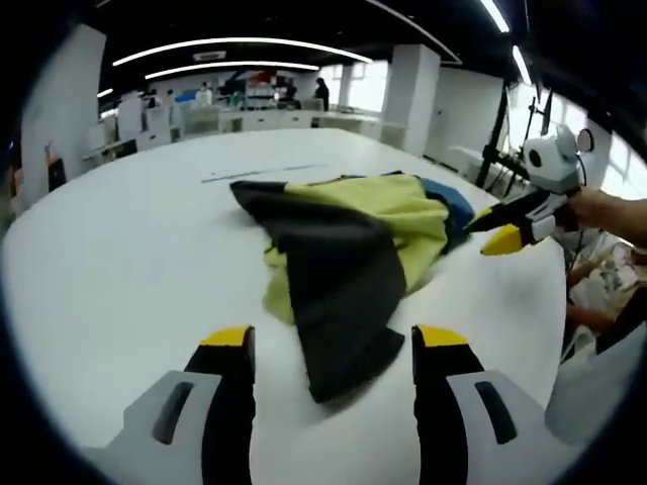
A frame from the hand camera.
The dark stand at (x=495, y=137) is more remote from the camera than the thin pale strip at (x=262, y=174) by 19.3 centimetres.
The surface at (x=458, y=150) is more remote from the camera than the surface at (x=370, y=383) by 169.5 centimetres.
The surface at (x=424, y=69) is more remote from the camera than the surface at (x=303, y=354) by 279.8 centimetres.
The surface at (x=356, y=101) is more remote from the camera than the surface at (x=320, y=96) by 117.1 centimetres.
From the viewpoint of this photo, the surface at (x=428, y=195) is 28.7 centimetres away.
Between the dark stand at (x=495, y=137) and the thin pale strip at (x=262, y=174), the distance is 85.4 centimetres.
